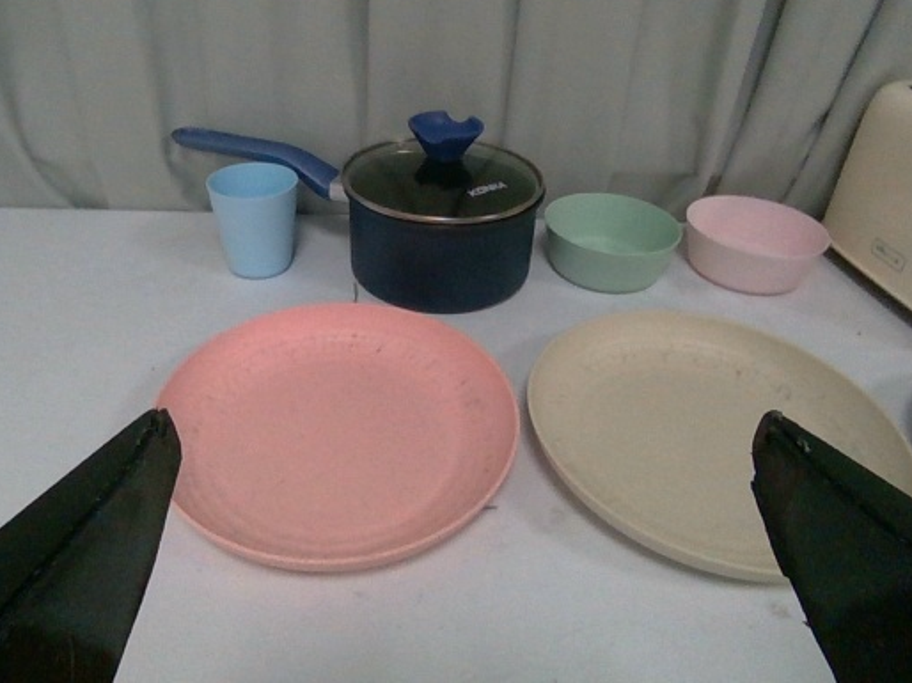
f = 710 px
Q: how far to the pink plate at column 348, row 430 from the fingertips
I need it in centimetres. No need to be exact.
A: 37 centimetres
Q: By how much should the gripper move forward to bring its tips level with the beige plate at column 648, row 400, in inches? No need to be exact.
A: 12 inches
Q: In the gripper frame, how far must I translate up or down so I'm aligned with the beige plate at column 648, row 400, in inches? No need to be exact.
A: 10 inches down
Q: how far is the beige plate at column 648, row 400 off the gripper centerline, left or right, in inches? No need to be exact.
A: 7 inches to the right
